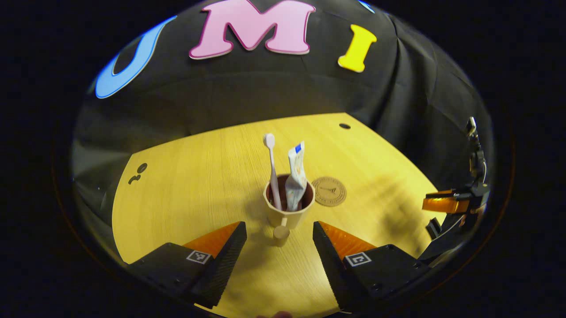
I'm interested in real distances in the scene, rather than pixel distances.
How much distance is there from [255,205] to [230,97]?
0.375m

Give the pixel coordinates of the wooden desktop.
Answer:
(199, 185)

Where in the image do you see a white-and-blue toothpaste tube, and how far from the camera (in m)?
[295, 176], 0.189 m

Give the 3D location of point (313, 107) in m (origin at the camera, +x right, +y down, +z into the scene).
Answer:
(0.132, -0.270, 0.546)

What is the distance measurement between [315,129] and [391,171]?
0.330 meters

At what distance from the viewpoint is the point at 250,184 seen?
0.328 metres

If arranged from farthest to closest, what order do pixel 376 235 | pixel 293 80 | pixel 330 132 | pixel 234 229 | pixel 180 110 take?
1. pixel 330 132
2. pixel 293 80
3. pixel 180 110
4. pixel 376 235
5. pixel 234 229

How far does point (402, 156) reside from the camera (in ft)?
1.449

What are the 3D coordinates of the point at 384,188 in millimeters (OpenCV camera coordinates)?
(295, 83, 325)

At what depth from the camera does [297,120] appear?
0.564 meters

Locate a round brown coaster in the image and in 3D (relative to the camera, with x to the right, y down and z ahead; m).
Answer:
(329, 191), at (0.114, 0.076, 0.320)

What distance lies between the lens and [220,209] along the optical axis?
27.1cm

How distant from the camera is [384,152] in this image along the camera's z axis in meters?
0.450

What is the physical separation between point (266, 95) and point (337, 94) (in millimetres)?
313

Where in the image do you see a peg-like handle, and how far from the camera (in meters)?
(281,234), 0.155 meters

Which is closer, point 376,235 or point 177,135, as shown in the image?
point 376,235

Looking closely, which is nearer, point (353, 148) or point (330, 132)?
point (353, 148)

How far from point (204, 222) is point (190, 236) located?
0.053m

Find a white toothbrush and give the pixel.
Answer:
(272,170)

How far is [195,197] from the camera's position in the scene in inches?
11.23

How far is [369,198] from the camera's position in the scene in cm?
30.3

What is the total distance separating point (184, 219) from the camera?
238 millimetres

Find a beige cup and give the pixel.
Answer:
[287,211]
